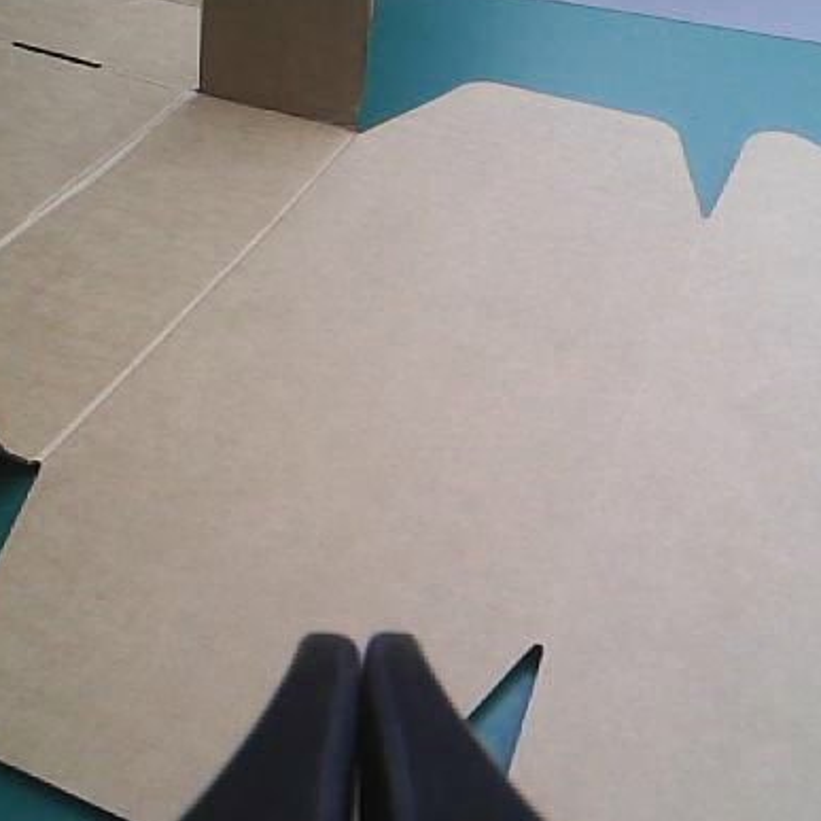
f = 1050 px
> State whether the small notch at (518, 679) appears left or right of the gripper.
That's right.
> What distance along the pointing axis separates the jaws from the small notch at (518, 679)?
0.162 m ahead.
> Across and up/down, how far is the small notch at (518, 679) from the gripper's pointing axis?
Shift 0.049 m to the right and 0.106 m down.
